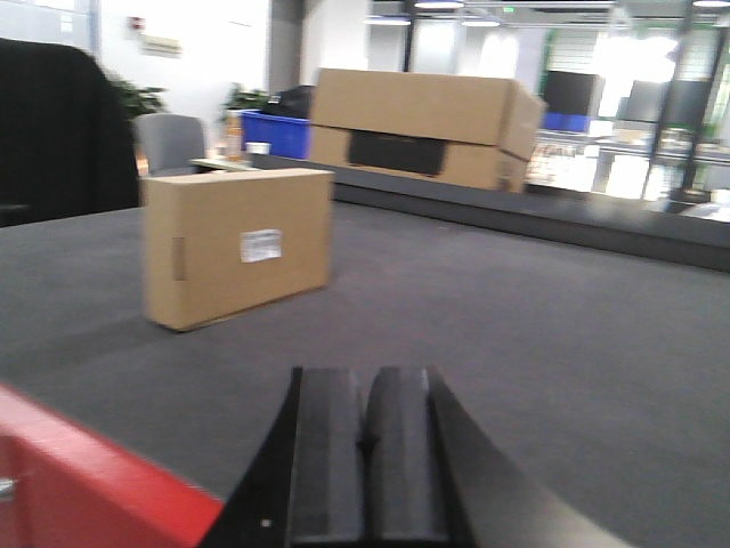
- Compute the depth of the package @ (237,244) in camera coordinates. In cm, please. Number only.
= 58.6
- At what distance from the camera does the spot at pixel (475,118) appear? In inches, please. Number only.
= 45.5
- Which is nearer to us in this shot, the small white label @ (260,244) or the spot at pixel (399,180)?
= small white label @ (260,244)
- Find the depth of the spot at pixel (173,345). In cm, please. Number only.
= 53.8
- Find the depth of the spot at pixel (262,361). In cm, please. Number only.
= 51.7
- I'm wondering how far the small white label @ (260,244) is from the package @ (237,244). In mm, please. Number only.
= 31
